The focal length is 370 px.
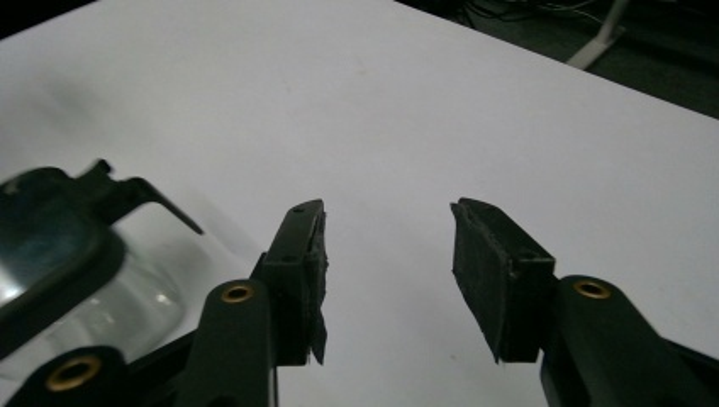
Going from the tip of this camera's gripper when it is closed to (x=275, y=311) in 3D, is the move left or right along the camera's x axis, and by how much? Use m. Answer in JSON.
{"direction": "left", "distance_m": 0.025}

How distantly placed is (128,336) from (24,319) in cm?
8.3

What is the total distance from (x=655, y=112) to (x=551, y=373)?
1.112 feet

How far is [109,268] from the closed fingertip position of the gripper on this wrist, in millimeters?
123

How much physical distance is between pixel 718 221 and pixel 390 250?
221mm

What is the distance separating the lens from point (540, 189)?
265 millimetres

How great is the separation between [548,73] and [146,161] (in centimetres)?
36.0

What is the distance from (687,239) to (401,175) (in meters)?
0.192

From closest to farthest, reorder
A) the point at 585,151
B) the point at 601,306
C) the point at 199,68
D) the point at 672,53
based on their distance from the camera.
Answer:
the point at 601,306, the point at 585,151, the point at 199,68, the point at 672,53

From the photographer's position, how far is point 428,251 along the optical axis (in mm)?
240

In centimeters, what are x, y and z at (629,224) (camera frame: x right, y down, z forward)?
(18.3, 1.5, 24.7)

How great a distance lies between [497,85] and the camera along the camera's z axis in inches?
13.10

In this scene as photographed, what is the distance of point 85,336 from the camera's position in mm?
217

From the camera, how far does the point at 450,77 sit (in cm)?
34.2

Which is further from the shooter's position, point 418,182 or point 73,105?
point 73,105

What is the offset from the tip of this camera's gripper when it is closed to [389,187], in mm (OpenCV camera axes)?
(13, -18, 159)

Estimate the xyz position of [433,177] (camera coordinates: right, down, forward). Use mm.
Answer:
(55, -19, 275)

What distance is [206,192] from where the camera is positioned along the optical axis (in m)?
0.276

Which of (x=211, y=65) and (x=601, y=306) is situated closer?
(x=601, y=306)

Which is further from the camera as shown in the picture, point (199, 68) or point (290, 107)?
point (199, 68)

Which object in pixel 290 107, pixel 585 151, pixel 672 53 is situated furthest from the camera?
pixel 672 53

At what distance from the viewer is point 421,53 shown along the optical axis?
36.5cm

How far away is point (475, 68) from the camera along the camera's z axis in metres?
0.348

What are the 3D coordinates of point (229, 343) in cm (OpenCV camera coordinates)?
(-2.0, 2.1, 5.6)

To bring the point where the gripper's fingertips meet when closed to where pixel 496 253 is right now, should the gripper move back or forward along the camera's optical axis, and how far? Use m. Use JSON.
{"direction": "back", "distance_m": 0.038}

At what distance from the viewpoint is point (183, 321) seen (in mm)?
220

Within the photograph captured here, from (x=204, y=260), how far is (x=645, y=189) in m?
0.312
